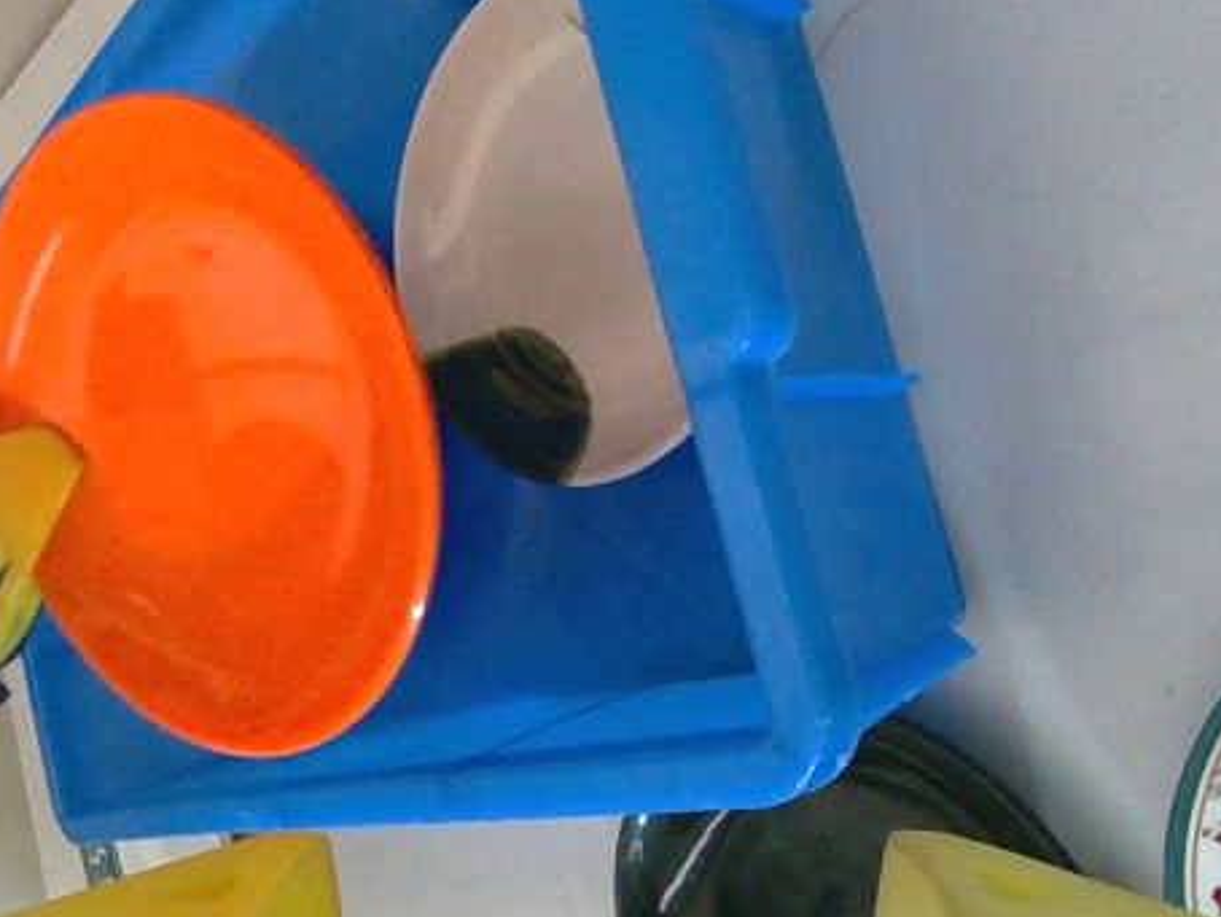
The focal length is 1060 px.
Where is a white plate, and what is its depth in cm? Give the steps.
Pixel: (520, 237)
Endpoints: (458, 31), (579, 484)
Size in pixels = sqrt((579 - 458)**2 + (484 - 31)**2) = 469 px
True size ~ 14.5 cm
Depth = focal length * true size / size in pixels = 1060 * 14.5 / 469 = 32.8 cm
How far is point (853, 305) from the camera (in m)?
0.249
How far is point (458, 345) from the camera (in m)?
0.347
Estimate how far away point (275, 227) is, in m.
0.215
